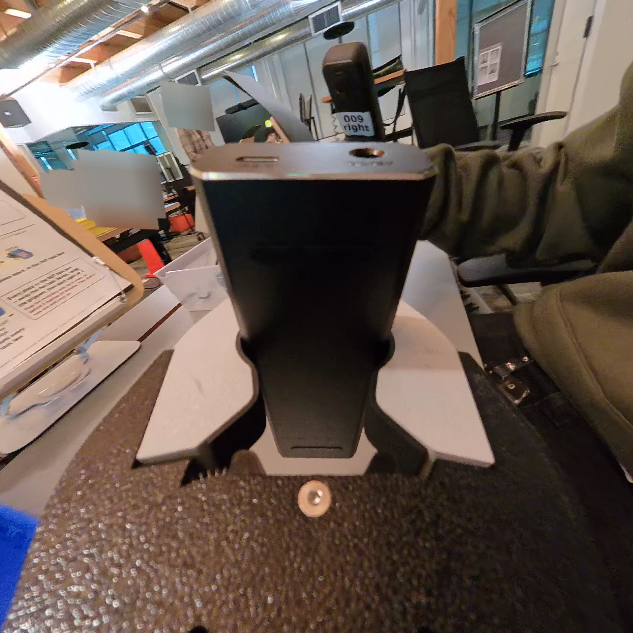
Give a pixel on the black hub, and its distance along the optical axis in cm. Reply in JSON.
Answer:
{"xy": [313, 274], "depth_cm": 6.7}

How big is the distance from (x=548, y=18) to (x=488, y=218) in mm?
5261

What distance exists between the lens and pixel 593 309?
0.240 metres

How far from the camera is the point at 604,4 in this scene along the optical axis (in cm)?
236.7

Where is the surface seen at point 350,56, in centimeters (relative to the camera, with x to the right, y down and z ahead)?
(3.1, -23.2, 23.7)

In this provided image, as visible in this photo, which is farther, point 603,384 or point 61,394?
point 61,394

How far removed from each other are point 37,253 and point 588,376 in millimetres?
684

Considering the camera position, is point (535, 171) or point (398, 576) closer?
point (398, 576)

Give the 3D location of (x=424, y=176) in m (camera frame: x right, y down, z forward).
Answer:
(0.021, -0.027, 0.051)

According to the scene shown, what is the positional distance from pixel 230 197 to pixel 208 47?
7.009m

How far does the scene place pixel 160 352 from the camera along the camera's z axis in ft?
1.586

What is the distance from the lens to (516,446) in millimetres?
61

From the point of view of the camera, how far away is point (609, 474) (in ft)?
0.678

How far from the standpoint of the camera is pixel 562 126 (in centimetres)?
308.0

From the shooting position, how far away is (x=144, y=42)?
14.982ft

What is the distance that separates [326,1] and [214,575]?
6849 millimetres

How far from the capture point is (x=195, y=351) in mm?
88

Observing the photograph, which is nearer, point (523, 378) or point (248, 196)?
point (248, 196)
